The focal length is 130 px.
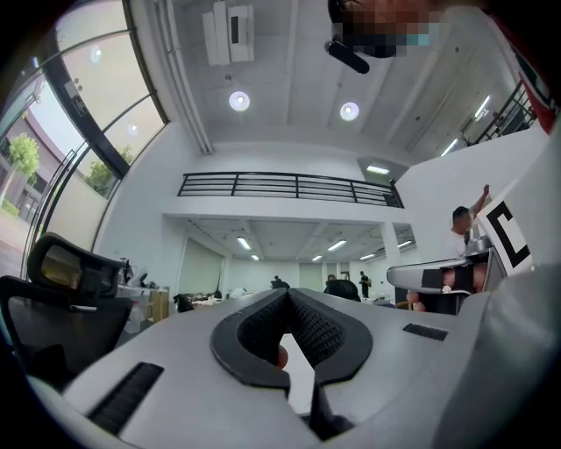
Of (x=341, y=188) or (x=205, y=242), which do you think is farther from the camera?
(x=205, y=242)

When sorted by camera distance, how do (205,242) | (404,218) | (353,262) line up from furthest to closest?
(353,262) → (205,242) → (404,218)

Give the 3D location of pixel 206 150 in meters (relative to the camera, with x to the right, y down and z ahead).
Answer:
(-2.388, -2.273, 3.436)

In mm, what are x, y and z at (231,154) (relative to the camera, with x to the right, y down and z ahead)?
(-1544, -2056, 3518)

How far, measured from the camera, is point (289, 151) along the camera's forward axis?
11.967ft

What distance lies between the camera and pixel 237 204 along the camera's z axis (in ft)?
8.32

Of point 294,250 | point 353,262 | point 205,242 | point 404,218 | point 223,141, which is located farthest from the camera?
point 353,262

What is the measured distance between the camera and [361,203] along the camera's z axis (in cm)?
270.6

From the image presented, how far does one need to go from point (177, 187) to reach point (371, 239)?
20.927ft

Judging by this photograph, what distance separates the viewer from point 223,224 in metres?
3.46

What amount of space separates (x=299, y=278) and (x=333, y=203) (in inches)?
205.05

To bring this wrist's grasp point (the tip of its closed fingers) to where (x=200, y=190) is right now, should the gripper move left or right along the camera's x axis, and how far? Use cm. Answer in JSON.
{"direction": "left", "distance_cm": 203.4}

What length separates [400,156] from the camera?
3910mm

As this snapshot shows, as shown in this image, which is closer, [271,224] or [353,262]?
[271,224]

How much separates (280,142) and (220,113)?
2.27 meters

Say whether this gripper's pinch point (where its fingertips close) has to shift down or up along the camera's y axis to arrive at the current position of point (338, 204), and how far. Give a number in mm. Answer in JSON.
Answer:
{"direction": "up", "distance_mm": 459}

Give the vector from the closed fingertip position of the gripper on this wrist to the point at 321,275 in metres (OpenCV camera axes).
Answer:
(2.021, 2.773, 6.696)

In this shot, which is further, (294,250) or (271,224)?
(294,250)

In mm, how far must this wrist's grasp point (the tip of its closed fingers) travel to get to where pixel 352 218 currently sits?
2838

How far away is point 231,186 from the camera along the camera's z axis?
3.00 m

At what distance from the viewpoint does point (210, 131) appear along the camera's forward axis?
3.61 metres

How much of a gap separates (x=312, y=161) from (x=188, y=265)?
4.81m

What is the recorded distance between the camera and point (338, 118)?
3711 mm

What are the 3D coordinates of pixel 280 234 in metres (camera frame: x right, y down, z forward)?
(-0.117, 0.317, 3.946)

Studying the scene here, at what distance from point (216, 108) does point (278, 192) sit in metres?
3.52

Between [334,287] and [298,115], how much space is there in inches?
195.08

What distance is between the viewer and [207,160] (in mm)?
3422
